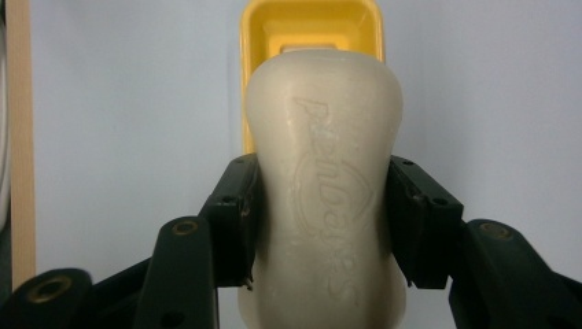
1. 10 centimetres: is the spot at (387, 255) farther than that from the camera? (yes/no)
No
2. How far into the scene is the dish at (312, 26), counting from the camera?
21.0 centimetres
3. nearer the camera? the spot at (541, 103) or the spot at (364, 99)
The spot at (364, 99)
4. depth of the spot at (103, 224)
22.1 centimetres
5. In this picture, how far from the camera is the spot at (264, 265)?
7.7 centimetres
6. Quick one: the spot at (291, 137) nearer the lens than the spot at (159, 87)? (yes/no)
Yes
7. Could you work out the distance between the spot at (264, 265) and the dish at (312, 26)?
18.3 centimetres
